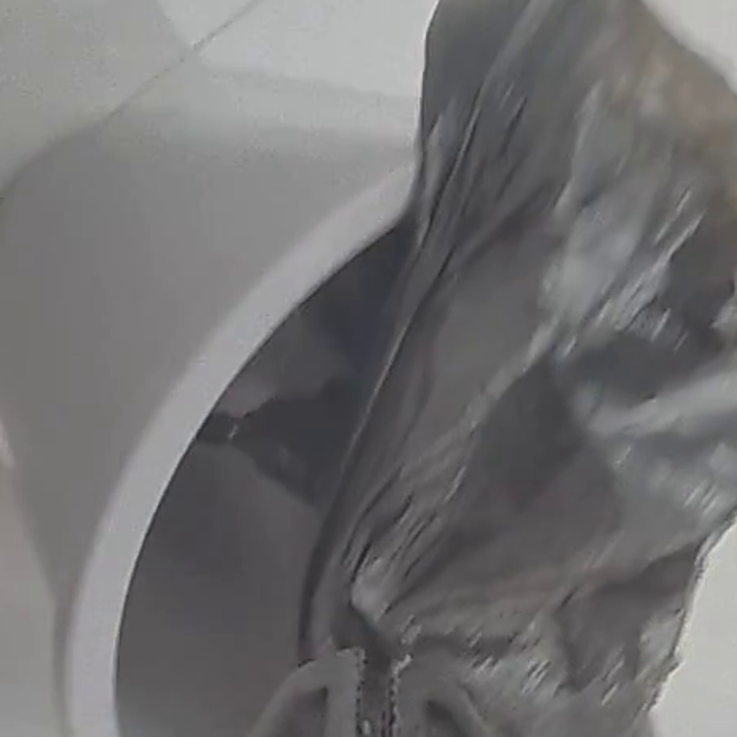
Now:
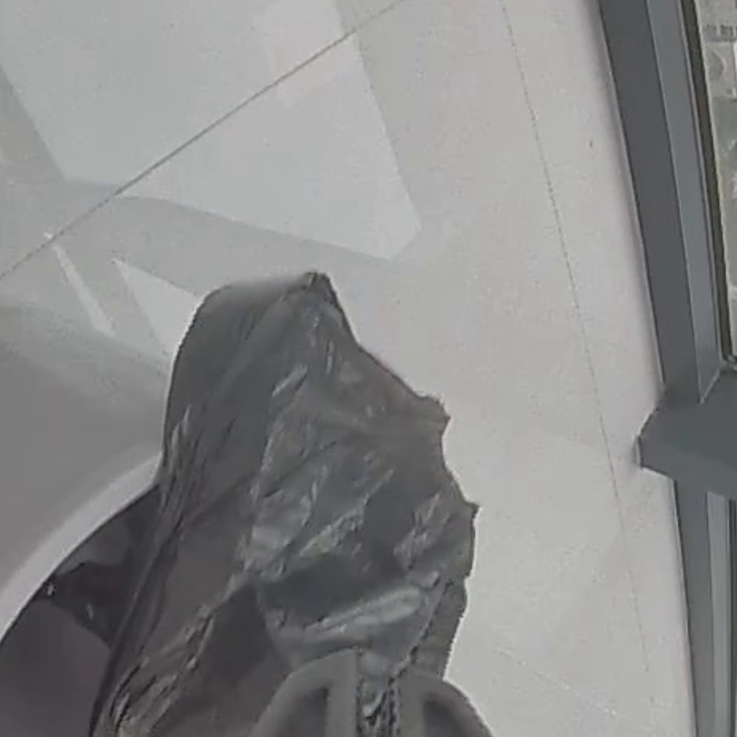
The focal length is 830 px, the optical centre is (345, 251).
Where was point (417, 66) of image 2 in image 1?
out of view
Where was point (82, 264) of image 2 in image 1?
[244, 65]
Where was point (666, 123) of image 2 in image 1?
out of view
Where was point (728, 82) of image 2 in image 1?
out of view
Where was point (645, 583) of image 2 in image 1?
out of view
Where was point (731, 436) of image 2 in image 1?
out of view
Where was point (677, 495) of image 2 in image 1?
out of view
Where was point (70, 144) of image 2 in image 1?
out of view
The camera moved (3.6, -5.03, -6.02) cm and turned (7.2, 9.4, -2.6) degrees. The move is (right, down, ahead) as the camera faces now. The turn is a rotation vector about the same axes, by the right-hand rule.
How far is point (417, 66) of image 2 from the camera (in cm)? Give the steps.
In image 1: out of view, so can't triangulate
Depth by eye ~ 59.0 cm
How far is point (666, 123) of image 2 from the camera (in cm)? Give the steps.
In image 1: out of view, so can't triangulate
Depth by eye ~ 76.0 cm
